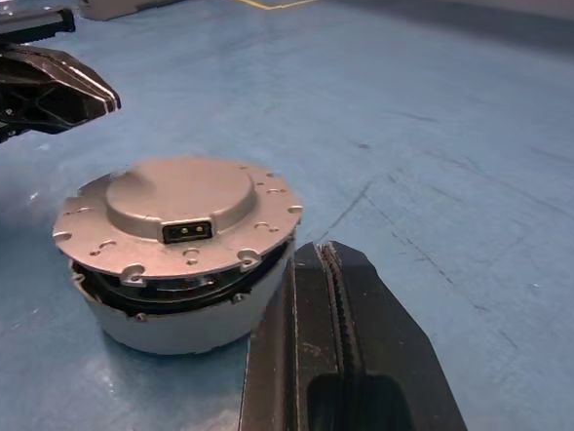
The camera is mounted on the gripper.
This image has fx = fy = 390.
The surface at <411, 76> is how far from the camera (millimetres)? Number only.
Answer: 356
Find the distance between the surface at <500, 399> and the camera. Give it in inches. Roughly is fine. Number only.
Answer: 5
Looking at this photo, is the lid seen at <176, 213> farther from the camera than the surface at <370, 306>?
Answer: yes
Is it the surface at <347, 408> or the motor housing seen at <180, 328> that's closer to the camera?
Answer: surface at <347, 408>
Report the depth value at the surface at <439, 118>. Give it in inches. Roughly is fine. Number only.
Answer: 12
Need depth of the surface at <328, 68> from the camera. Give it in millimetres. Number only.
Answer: 379
